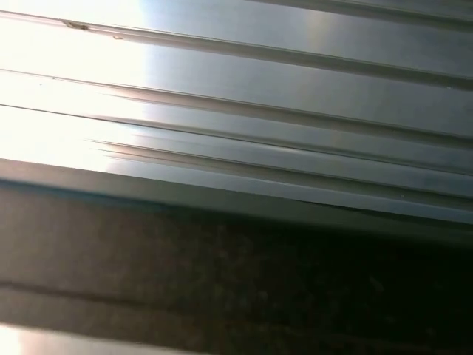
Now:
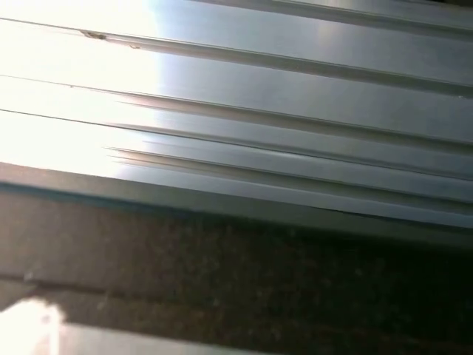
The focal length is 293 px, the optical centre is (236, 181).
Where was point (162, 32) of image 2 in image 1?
[146, 22]
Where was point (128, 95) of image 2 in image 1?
[114, 87]
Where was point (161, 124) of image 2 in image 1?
[149, 117]
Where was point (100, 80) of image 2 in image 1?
[82, 72]
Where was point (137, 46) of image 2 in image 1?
[120, 37]
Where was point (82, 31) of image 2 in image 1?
[63, 21]
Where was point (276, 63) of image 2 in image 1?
[268, 54]
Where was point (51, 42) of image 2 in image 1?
[29, 32]
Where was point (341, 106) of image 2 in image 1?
[337, 99]
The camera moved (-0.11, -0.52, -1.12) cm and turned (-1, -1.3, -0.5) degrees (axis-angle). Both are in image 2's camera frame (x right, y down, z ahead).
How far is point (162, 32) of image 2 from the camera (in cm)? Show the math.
Match in image 1: (146, 22)
Lens distortion: small
Corrected for the turn = (146, 22) rotated by (1, 1.3, 0.5) degrees = (154, 16)
Parallax in y = 16 - 32 = -16 px
Pixels from centre = 16 - 181 = -165 px
Depth = (focal length * move down - pixels from centre * move ahead) / parallax = (293 * (-0.52) - (-165) * (-1.12)) / (-16) = (-152.36 - 184.8) / (-16) = -337.16 / (-16) = 21.1 cm
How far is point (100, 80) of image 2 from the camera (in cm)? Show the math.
Match in image 1: (82, 72)
Lens distortion: small
Corrected for the turn = (82, 72) rotated by (1, 1.3, 0.5) degrees = (90, 66)
Parallax in y = 66 - 80 = -14 px
Pixels from centre = 66 - 181 = -115 px
Depth = (focal length * move down - pixels from centre * move ahead) / parallax = (293 * (-0.52) - (-115) * (-1.12)) / (-14) = (-152.36 - 128.8) / (-14) = -281.16 / (-14) = 20.1 cm
